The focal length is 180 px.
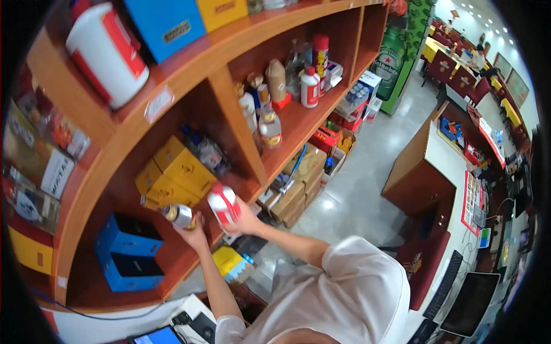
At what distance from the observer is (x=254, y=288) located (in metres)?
1.315

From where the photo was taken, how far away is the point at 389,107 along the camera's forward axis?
1815 mm

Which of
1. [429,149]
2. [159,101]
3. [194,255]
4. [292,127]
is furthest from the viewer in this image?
[429,149]

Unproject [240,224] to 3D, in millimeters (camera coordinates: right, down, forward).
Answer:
(-95, 154, 478)

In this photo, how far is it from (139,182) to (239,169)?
361 millimetres

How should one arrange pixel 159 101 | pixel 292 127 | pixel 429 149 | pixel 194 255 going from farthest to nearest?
1. pixel 429 149
2. pixel 292 127
3. pixel 194 255
4. pixel 159 101

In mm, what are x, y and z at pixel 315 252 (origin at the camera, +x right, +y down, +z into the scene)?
(108, 215, 421)

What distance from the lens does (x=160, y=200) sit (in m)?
0.446

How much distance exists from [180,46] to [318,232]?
1615 mm

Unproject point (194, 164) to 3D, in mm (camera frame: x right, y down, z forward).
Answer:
(-237, -16, 493)

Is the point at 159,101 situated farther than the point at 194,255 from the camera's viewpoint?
No

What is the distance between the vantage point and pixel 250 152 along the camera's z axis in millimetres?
401

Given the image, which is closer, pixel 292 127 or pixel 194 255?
pixel 194 255

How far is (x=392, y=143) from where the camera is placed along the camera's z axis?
1.709 m

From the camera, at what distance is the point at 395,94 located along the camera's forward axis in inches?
63.74

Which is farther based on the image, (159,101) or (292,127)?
(292,127)

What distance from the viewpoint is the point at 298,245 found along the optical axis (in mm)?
460

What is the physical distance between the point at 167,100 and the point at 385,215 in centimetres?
176.5

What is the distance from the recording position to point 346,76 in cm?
71.2

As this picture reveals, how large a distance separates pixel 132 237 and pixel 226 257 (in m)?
0.959

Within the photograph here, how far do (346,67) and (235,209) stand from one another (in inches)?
30.34

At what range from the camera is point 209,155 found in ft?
1.682

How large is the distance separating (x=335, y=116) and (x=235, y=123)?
1462 mm
